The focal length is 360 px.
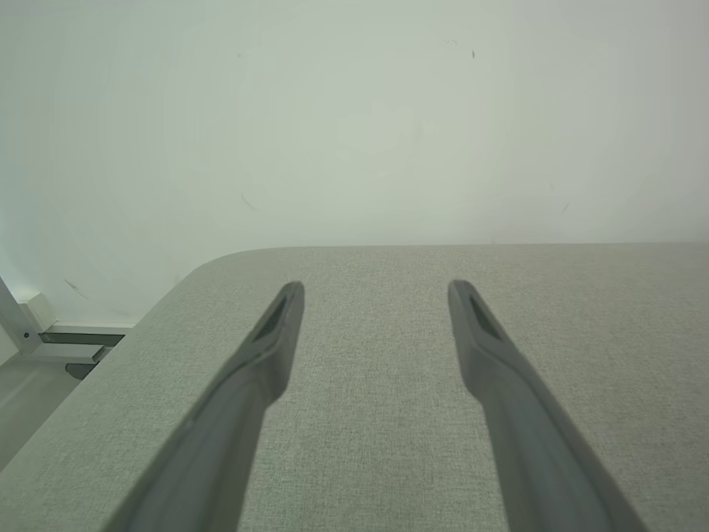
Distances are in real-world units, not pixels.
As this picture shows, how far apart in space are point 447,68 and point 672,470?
568mm

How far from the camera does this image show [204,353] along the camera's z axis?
0.353m

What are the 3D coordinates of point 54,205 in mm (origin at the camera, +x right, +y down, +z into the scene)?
(-625, -126, 761)

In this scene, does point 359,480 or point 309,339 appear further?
point 309,339

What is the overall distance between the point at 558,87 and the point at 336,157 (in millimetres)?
374

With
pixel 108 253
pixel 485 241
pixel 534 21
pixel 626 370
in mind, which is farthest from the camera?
pixel 108 253

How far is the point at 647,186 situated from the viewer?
59.8cm

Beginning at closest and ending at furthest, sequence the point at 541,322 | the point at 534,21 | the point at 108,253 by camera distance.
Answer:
the point at 541,322
the point at 534,21
the point at 108,253

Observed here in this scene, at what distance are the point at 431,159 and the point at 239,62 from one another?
1.155 ft

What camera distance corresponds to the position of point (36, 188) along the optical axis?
0.746 metres

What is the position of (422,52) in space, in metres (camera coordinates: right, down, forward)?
(0.105, -0.328, 0.557)

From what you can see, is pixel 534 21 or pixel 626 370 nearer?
pixel 626 370

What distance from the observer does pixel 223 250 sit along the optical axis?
0.751m

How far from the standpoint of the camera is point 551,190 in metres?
0.621

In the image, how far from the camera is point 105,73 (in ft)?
2.065

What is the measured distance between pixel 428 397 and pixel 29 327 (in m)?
0.979

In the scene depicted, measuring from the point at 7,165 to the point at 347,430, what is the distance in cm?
90.2

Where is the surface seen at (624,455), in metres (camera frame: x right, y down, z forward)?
(0.182, 0.128, 0.221)

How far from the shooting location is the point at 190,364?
0.341 metres

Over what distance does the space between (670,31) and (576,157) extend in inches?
8.40

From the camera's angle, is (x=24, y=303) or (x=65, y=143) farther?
(x=24, y=303)

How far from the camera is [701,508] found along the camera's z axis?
0.622 ft

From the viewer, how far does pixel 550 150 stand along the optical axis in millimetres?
593
